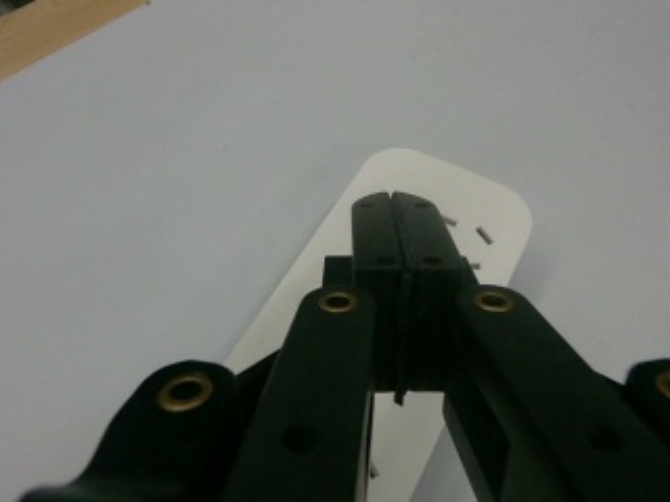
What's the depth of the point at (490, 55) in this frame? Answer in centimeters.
25 cm.
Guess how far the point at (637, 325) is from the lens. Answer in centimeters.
17 cm.
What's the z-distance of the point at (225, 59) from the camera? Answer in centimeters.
26 cm.
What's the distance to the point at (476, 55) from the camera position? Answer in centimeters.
25 cm.
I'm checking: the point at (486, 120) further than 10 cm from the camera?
Yes.
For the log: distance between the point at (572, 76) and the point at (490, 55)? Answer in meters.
0.04 m.
